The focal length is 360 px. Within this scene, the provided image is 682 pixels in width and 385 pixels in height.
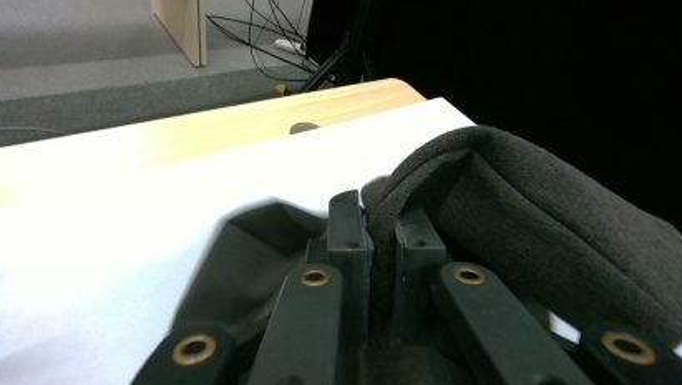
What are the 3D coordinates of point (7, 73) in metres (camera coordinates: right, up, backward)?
(-1.254, 0.447, -1.347)

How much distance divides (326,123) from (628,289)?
443 mm

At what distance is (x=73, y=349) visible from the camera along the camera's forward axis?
9.34 inches

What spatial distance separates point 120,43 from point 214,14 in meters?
0.60

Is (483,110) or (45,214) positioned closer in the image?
(45,214)

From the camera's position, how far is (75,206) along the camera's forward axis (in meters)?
0.31

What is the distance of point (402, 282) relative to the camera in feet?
0.27

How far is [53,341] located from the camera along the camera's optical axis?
238mm

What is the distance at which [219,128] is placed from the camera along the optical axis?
1.465ft

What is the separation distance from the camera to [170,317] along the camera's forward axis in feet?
0.87

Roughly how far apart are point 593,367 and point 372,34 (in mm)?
1519

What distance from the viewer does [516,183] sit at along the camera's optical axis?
102 mm

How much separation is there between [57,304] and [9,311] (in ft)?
0.09

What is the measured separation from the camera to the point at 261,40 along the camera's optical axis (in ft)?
6.50

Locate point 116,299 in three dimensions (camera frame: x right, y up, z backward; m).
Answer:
(-0.166, -0.079, -0.265)

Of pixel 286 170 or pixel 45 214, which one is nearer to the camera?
pixel 45 214

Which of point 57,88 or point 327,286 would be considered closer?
point 327,286
